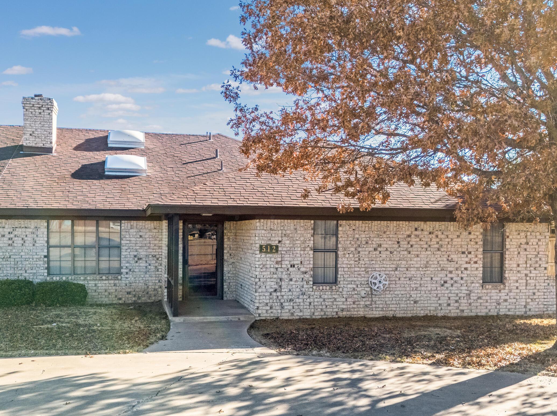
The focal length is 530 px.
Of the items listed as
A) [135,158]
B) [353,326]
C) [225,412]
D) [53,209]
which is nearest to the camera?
[225,412]

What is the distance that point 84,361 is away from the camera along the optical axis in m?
8.39

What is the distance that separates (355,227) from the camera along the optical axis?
503 inches

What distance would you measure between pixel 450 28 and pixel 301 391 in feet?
18.9

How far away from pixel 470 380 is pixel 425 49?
16.3 ft

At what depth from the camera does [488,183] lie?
30.7ft

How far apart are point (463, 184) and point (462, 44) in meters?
2.62

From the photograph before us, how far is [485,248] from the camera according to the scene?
44.3ft

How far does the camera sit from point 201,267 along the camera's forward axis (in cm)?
1507

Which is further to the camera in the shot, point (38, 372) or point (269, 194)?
point (269, 194)

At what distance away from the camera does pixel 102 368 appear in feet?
26.1

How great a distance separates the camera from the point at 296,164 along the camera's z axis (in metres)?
10.4

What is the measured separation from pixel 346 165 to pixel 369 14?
2876 millimetres

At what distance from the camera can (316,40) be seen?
885cm

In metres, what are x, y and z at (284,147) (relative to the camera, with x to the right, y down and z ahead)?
(0.11, -1.14, 10.27)

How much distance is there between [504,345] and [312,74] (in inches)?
239

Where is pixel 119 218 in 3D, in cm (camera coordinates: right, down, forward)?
(-438, 29, 1476)

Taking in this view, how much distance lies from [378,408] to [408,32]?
5.42 metres

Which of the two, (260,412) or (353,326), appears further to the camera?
(353,326)

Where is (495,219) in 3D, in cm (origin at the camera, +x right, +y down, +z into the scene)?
(487, 27, 1179)

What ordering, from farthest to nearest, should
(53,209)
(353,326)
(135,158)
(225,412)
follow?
(135,158)
(53,209)
(353,326)
(225,412)

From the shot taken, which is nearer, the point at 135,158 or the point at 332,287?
the point at 332,287

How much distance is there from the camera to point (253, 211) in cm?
1157
